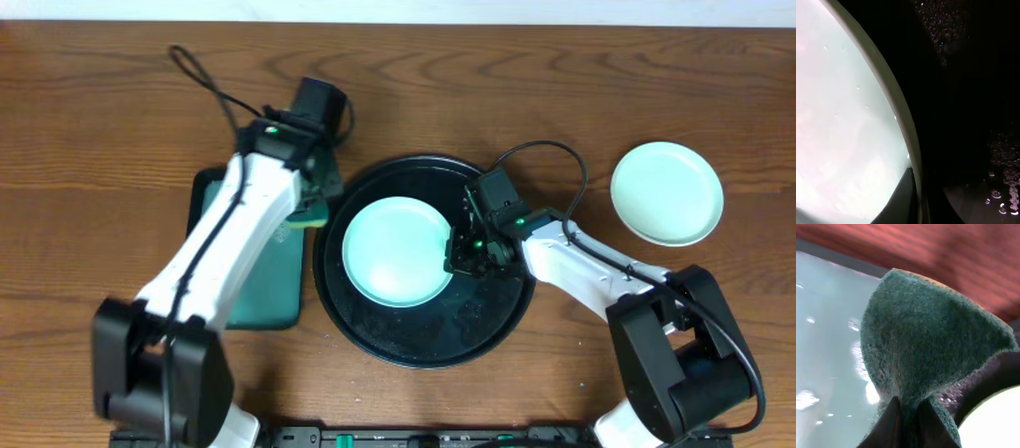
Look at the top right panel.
When the spot at pixel (x=809, y=67) and the spot at pixel (x=816, y=186) are compared by camera distance, the farther is the spot at pixel (x=816, y=186).
The camera sees the plate seen at (x=813, y=112) at a depth of 11.9 centimeters.
Looking through the camera, the spot at pixel (x=888, y=165) is about 10.6 centimeters away.
Looking through the camera, the spot at pixel (x=839, y=30) is about 8.8 centimeters away.
Seen from the camera, the spot at pixel (x=818, y=125) lies at a depth of 12.3 centimeters.
The real-world distance between the spot at pixel (x=888, y=165) and the plate seen at (x=813, y=112) is approximately 5.4 centimeters.
